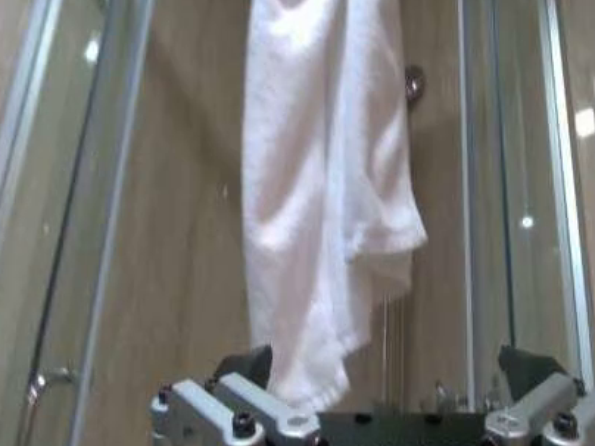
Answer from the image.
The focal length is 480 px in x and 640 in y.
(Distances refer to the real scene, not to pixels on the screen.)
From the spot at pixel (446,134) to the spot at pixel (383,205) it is 0.910 m.
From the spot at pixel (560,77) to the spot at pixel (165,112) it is 1.000 m.
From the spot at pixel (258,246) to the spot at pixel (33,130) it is 0.739 m.
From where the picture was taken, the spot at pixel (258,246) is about 0.516 m away.
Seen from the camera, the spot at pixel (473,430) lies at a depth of 0.130 m.
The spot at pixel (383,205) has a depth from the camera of 0.499 m.
